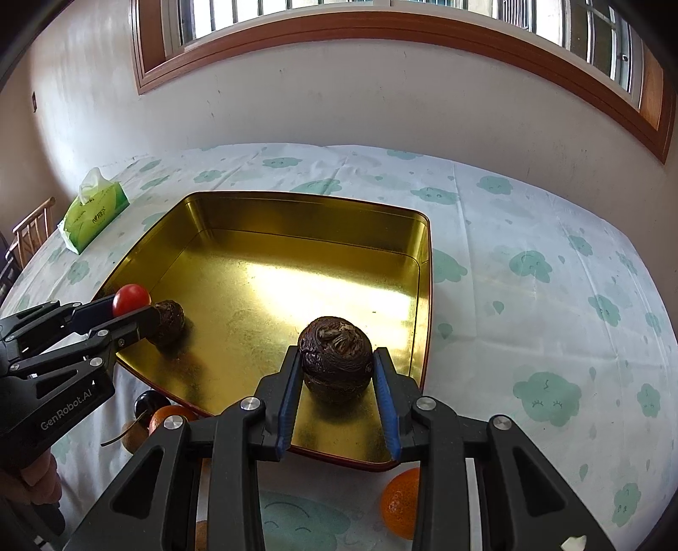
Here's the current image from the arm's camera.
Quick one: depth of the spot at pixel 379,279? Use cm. Approximately 21.1 cm.
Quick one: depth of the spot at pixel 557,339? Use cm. Approximately 16.3 cm.
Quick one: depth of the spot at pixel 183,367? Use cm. Approximately 16.0 cm.
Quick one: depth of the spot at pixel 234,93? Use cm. Approximately 48.4 cm.
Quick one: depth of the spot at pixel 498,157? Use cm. Approximately 42.4 cm.
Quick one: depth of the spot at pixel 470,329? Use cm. Approximately 17.8 cm.
